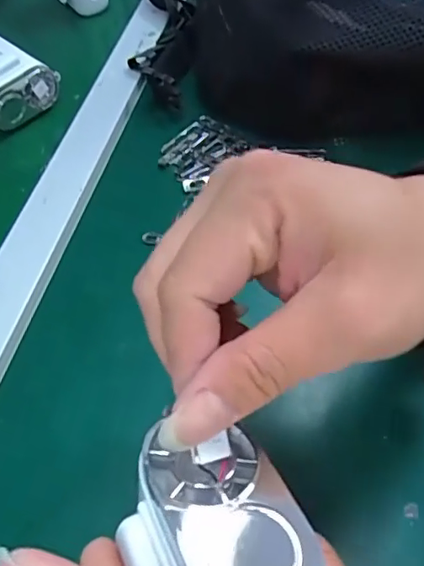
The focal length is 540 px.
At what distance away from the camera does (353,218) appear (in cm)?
15.4

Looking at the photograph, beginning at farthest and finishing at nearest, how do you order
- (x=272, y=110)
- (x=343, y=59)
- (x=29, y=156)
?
1. (x=29, y=156)
2. (x=272, y=110)
3. (x=343, y=59)

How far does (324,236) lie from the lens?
0.15m

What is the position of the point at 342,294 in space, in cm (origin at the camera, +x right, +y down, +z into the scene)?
(3.5, 0.3, 14.8)

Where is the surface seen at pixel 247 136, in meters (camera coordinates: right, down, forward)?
(0.028, -0.115, 0.425)

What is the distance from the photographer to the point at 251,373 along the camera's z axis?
15.2 cm

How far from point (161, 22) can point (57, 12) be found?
13.1cm

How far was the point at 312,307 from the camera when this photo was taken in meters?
0.15

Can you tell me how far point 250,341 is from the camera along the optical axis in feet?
0.50

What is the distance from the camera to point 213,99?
1.391 ft

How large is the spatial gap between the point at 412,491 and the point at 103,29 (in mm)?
537

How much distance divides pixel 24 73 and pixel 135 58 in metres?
0.10

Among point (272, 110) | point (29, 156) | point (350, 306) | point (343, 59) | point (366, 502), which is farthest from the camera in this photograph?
point (29, 156)

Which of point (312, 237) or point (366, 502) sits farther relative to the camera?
point (366, 502)

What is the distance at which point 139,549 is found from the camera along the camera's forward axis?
6.27 inches

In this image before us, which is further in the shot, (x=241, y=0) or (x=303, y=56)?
(x=241, y=0)

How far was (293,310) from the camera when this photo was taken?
153mm

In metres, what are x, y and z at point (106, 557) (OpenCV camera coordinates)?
(-0.032, 0.082, 0.167)

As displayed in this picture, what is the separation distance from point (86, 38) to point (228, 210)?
523 millimetres

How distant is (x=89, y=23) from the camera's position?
1.899 feet

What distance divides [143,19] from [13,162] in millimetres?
202

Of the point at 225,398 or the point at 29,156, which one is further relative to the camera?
the point at 29,156

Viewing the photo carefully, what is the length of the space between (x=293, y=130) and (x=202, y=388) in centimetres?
30.6
